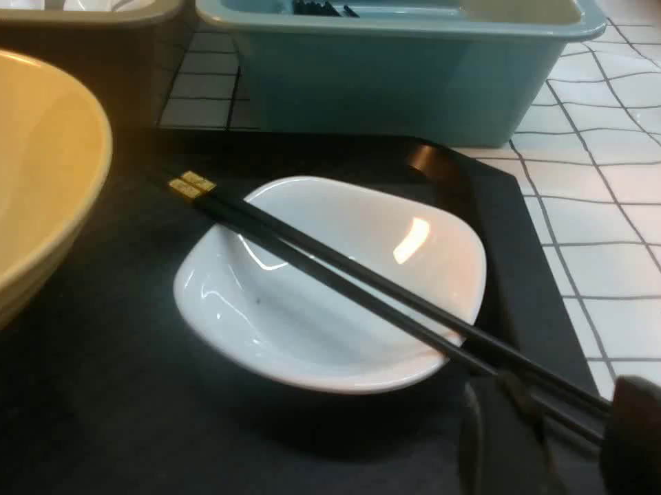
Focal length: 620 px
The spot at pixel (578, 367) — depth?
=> About 24.0 cm from the camera.
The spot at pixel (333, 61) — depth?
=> About 34.6 cm from the camera.
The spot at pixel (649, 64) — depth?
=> About 50.4 cm from the camera.
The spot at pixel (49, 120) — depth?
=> About 27.1 cm from the camera.
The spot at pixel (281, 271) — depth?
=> About 29.5 cm from the camera.
